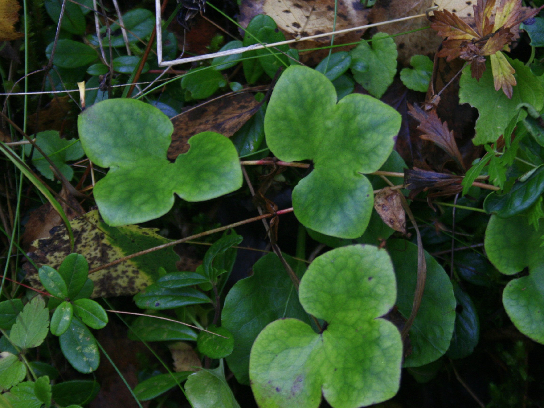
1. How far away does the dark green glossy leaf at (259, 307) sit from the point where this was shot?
176 millimeters.
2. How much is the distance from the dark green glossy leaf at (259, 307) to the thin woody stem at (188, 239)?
36 millimeters.
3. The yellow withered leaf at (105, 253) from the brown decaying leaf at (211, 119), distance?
65 millimeters.
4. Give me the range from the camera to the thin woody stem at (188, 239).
172 millimeters.
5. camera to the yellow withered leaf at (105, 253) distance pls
183 millimeters.
